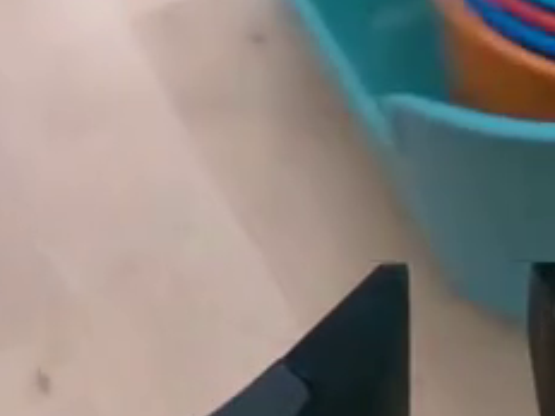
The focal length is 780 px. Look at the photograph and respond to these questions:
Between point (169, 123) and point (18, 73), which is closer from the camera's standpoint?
point (169, 123)

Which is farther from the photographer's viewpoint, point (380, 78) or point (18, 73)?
point (18, 73)

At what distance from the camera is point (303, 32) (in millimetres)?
224

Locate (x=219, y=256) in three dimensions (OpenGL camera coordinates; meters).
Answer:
(-0.012, -0.011, -0.184)

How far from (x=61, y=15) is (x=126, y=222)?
0.090 m

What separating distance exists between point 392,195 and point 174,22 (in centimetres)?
9.7

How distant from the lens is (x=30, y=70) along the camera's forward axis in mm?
238

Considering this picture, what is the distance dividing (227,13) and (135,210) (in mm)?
73

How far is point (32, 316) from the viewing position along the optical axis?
18.5cm

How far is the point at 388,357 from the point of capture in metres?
0.076

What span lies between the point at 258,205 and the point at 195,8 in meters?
0.081

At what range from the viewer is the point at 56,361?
17.6cm

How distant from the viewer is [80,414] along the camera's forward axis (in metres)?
0.168

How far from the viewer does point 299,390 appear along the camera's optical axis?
6.9 cm

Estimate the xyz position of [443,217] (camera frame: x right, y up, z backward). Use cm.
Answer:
(2.8, -0.2, -12.9)

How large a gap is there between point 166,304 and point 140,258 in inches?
0.60

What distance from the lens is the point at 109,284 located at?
0.185 m

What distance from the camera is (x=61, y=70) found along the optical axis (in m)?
0.235

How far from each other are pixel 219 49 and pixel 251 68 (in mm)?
14

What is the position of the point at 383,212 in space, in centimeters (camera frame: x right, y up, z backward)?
(2.5, -0.1, -18.0)
